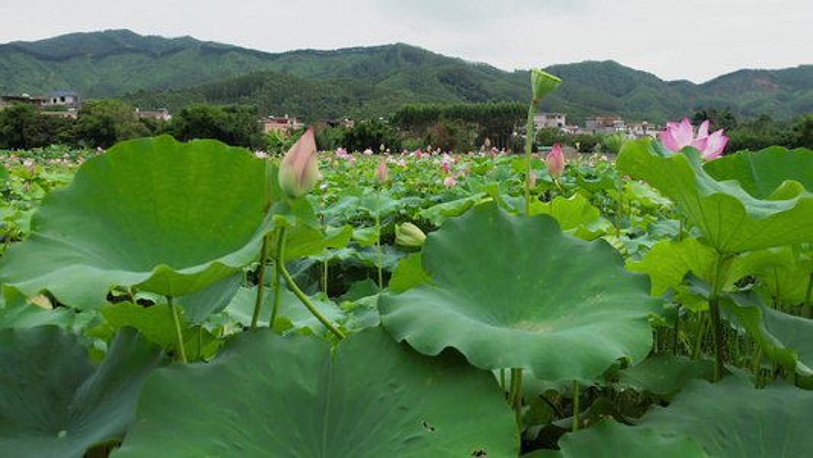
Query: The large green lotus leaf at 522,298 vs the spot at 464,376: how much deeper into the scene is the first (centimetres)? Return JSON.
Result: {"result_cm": 16.1}
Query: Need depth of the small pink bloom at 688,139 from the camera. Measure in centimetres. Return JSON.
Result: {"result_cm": 171.9}
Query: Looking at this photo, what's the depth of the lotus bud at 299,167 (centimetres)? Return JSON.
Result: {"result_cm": 111.9}
